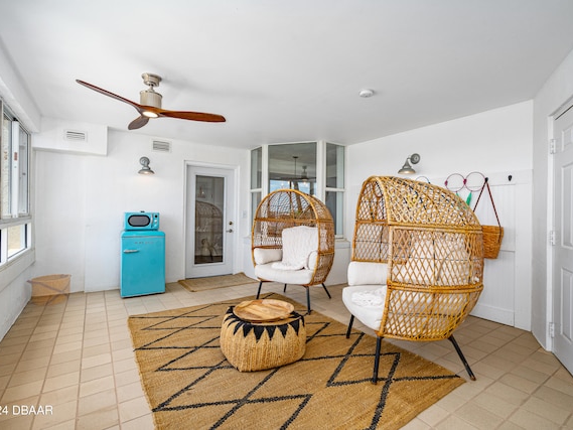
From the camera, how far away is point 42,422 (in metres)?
1.69

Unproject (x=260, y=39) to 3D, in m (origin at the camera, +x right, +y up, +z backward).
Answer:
(-0.18, 1.23, -2.10)

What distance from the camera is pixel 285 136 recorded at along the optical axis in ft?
15.4

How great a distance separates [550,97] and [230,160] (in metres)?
4.43

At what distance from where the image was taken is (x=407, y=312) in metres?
2.02

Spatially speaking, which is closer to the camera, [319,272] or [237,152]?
[319,272]

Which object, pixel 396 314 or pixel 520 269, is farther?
pixel 520 269

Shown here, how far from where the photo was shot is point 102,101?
333 centimetres

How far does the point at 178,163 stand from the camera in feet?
16.4

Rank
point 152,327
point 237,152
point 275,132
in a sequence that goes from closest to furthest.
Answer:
point 152,327 < point 275,132 < point 237,152

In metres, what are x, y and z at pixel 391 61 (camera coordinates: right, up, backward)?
(0.84, 1.22, -2.37)

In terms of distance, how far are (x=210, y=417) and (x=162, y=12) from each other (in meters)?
2.39

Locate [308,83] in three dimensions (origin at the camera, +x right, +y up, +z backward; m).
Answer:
(0.21, 1.23, -2.78)

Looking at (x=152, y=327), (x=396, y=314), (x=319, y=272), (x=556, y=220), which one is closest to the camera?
(x=396, y=314)

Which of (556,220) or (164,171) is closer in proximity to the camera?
(556,220)

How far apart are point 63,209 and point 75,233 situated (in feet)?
1.16

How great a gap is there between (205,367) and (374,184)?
2.19m

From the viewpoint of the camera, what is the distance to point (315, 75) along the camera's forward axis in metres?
2.62

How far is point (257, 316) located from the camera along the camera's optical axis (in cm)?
229

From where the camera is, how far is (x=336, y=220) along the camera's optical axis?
517 centimetres

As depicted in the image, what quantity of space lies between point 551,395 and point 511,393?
25cm

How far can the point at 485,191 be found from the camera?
3329mm

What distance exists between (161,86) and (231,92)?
0.65m
